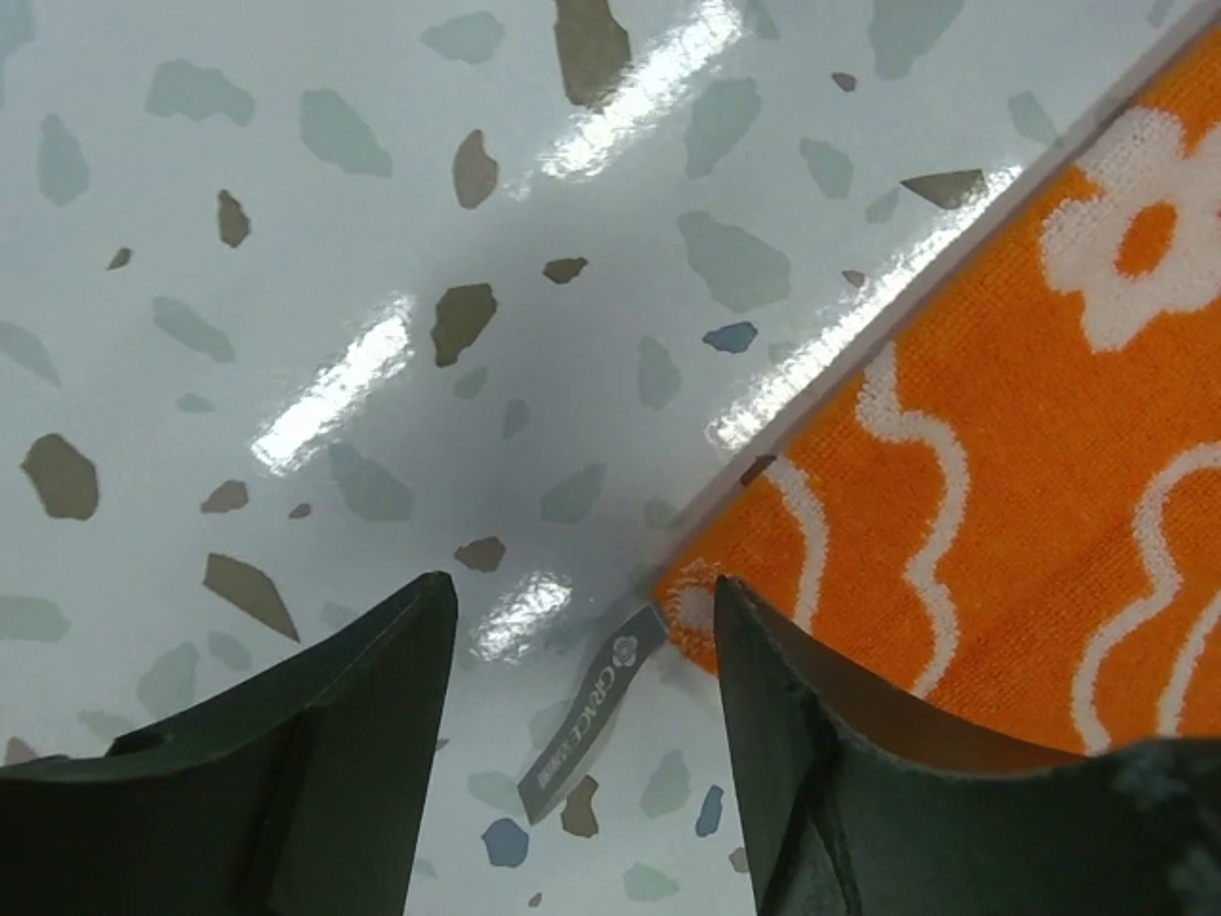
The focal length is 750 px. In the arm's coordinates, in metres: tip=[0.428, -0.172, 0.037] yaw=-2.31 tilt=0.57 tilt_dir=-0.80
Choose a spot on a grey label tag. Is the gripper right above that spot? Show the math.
Grey label tag: at (624, 649)
Spot straight below the gripper: (581, 545)
Error right in the picture ≈ 0.010 m
Error up in the picture ≈ -0.027 m
Picture right, in the arm's axes = (cos(yaw), sin(yaw)) = (cos(-2.31), sin(-2.31)) = (-0.674, -0.739)
Picture up, in the arm's axes = (-sin(yaw), cos(yaw)) = (0.739, -0.674)
Move = error right · picture right + error up · picture up = 0.010 · (-0.674, -0.739) + (-0.027) · (0.739, -0.674) = (-0.027, 0.011) m
Goal = tip + move = (0.428, -0.172) + (-0.027, 0.011) = (0.401, -0.161) m
Distance to move = √((-0.027)² + 0.011²) = 0.029 m
Lined up (within 0.02 m)? 0.029 ≥ 0.02, so no
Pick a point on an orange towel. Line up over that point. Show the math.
Orange towel: at (989, 523)
Spot straight below the gripper: (581, 545)
Error right in the picture ≈ 0.092 m
Error up in the picture ≈ 0.006 m
Picture right, in the arm's axes = (cos(yaw), sin(yaw)) = (cos(-2.31), sin(-2.31)) = (-0.674, -0.739)
Picture up, in the arm's axes = (-sin(yaw), cos(yaw)) = (0.739, -0.674)
Move = error right · picture right + error up · picture up = 0.092 · (-0.674, -0.739) + 0.006 · (0.739, -0.674) = (-0.058, -0.072) m
Goal = tip + move = (0.428, -0.172) + (-0.058, -0.072) = (0.370, -0.244) m
Distance to move = √((-0.058)² + (-0.072)²) = 0.092 m
Lined up already (within 0.02 m)? 0.092 ≥ 0.02, so no
